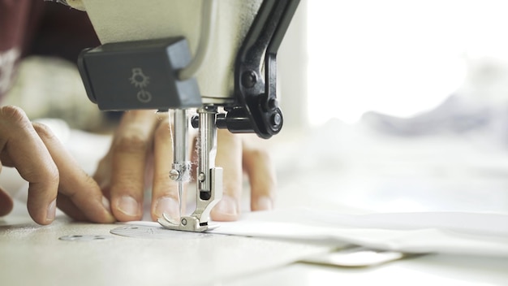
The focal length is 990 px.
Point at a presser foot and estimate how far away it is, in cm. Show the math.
Position in the image: (185, 224)
Edges: (157, 220), (217, 227)
Apparent span = sqrt((217 - 157)^2 + (227 - 220)^2) = 60 px
True span ≈ 3.0 cm
Distance = focal length * true span / apparent span = 990 * 3.0 / 60 = 49.5 cm
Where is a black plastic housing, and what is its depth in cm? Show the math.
Position in the image: (139, 75)
Edges: (79, 71), (196, 81)
Apparent span = sqrt((196 - 79)^2 + (81 - 71)^2) = 117 px
True span ≈ 5.3 cm
Distance = focal length * true span / apparent span = 990 * 5.3 / 117 = 44.8 cm
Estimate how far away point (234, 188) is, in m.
0.58
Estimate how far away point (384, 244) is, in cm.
44.9
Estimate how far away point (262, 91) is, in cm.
47.9
